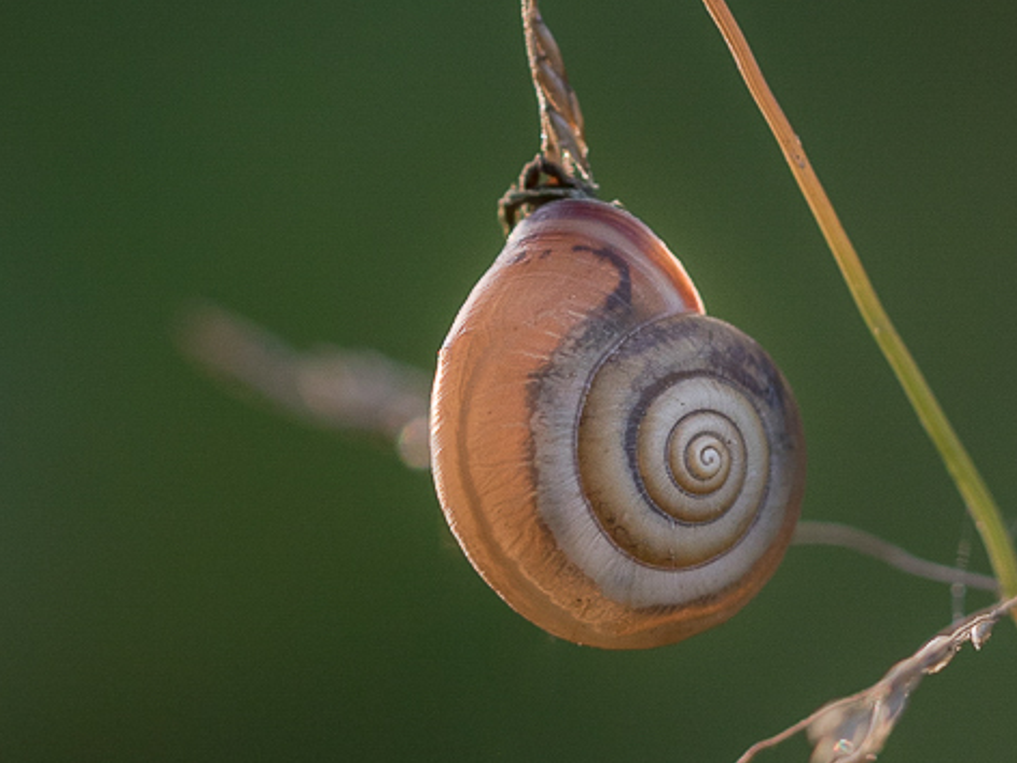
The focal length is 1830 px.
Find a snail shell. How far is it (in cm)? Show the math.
Position in the image: (613, 436)
Edge pixels: (531, 216), (686, 634)
Span in the image = √((686 − 531)² + (634 − 216)²) = 446 px
Physical span ≈ 1.4 cm
Distance from the camera = focal length × physical span / span in the image = 1830 × 1.4 / 446 = 5.7 cm
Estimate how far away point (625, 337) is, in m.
0.056
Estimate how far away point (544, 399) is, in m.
0.055
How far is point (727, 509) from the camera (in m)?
0.055
